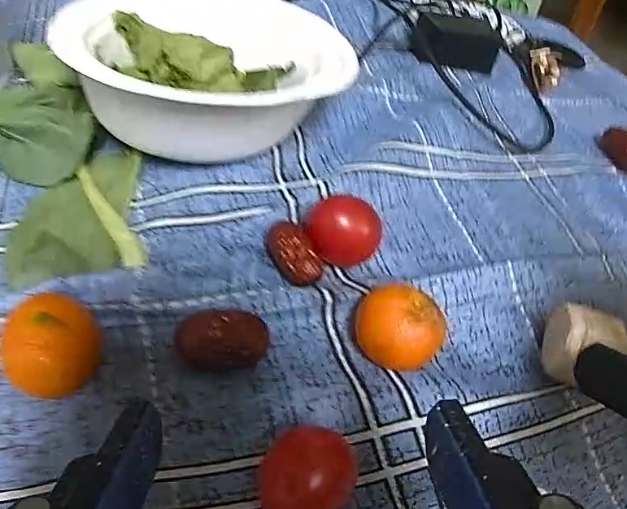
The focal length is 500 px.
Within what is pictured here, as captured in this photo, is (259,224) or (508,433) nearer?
(508,433)

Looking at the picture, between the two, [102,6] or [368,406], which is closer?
[368,406]

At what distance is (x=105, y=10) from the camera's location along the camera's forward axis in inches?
8.94

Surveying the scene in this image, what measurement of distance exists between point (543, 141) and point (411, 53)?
4.80 inches

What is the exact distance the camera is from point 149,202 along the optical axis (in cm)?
21.4

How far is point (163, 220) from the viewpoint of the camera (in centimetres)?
20.9

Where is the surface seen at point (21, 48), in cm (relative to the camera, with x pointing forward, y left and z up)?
(25.4, 17.9, 13.1)

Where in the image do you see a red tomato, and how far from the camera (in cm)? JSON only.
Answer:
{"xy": [306, 477], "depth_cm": 12.7}

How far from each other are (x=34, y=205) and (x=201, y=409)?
0.404ft

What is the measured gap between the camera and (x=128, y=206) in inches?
8.13

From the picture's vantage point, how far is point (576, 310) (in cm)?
18.3

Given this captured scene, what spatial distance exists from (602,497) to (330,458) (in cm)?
11.7

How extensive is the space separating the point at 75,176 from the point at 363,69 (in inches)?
8.10

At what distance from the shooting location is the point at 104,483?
0.254 ft

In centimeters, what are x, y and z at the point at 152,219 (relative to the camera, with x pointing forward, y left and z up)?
(20.8, 6.9, 1.5)

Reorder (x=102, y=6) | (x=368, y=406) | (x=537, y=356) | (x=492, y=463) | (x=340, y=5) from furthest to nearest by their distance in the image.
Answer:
(x=340, y=5), (x=102, y=6), (x=537, y=356), (x=368, y=406), (x=492, y=463)

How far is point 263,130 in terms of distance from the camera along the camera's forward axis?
217 mm

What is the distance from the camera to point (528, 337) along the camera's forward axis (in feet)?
0.662
